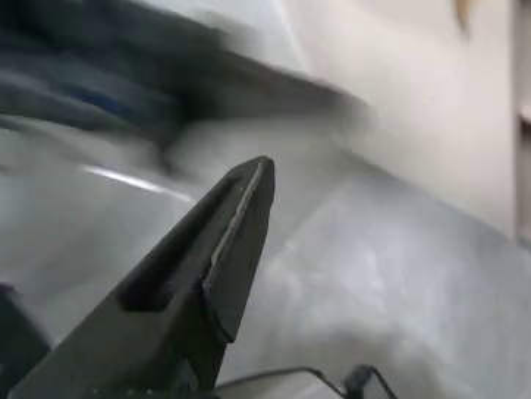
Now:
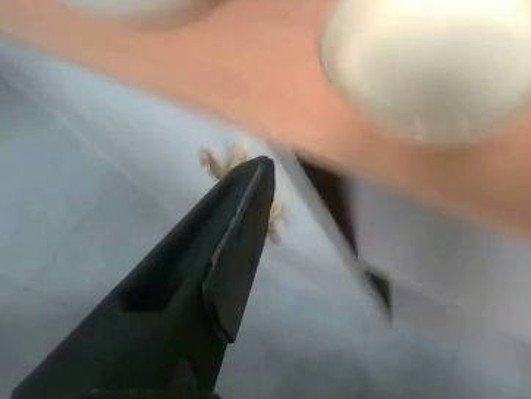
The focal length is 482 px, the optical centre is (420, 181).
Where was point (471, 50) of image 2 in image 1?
out of view
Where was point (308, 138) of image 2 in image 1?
out of view
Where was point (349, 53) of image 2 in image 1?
out of view
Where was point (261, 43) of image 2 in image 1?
out of view
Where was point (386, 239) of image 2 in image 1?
out of view
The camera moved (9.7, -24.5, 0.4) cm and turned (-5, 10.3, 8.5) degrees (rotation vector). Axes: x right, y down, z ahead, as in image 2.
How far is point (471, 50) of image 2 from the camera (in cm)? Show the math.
Same point in image 1: out of view, so can't triangulate
Depth by eye: about 27.1 cm
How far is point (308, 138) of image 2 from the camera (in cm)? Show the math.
Same point in image 1: out of view, so can't triangulate
Depth by eye: about 25.1 cm
